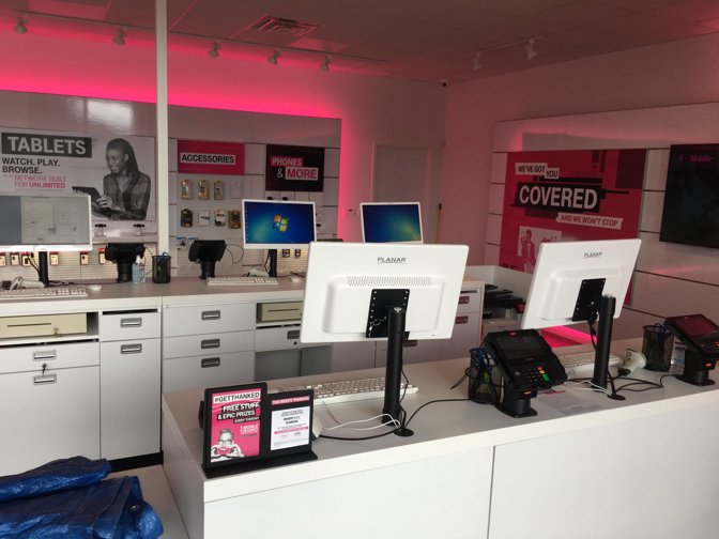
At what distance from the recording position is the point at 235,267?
686 cm

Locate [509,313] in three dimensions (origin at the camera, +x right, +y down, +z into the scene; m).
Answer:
(1.29, 0.38, 5.21)

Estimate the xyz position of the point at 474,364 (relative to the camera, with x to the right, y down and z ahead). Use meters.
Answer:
(0.45, 0.37, 2.39)

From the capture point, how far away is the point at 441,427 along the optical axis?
211 cm

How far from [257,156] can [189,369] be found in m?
3.64

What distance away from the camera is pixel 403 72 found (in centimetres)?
759

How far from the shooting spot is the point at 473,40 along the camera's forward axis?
5.73 metres

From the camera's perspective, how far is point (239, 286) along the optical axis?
418cm

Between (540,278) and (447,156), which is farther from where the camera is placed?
(447,156)

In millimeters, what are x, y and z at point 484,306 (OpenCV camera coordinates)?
(1054, 312, 5133)

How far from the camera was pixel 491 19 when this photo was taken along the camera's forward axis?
4.99 meters

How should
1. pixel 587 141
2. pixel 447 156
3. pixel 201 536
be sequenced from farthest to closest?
pixel 447 156 > pixel 587 141 > pixel 201 536

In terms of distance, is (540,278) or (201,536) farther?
(540,278)

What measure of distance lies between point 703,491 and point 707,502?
8 cm

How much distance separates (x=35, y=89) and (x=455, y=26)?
13.8ft

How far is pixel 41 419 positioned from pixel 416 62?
539 centimetres

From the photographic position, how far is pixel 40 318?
336 centimetres

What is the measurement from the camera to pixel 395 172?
8.32m

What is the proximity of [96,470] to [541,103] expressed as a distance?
640 centimetres

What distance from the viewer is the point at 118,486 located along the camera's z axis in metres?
1.59

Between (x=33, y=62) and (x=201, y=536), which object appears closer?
(x=201, y=536)

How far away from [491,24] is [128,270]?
3.54 m

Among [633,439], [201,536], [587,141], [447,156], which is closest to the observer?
[201,536]
